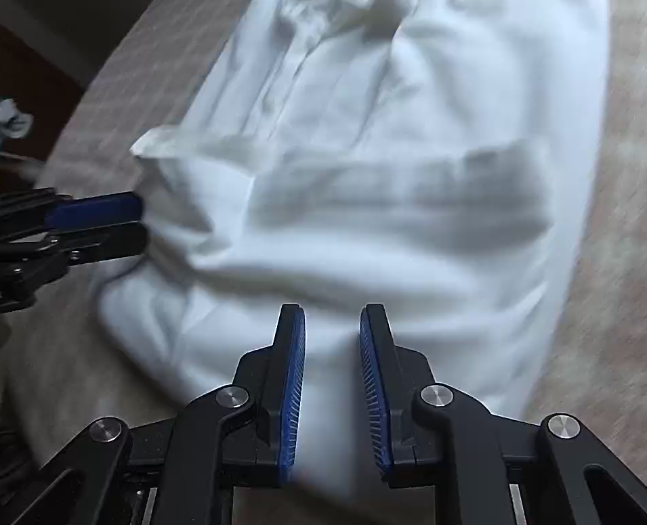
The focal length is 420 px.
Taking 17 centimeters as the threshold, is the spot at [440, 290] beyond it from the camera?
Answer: no
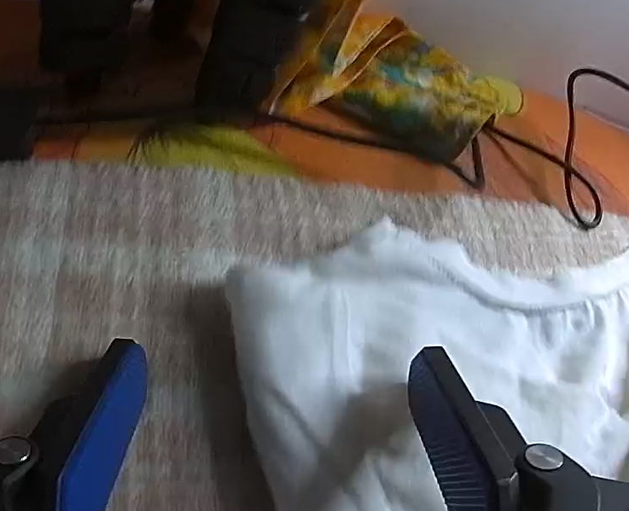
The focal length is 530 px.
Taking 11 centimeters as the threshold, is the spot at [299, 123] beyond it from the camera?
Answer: yes
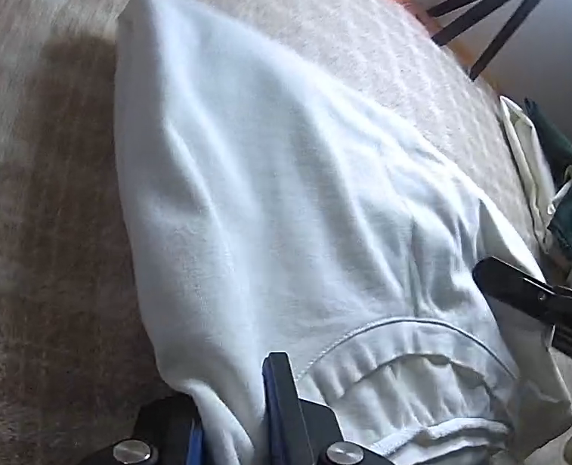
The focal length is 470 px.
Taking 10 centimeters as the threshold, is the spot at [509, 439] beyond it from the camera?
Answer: yes
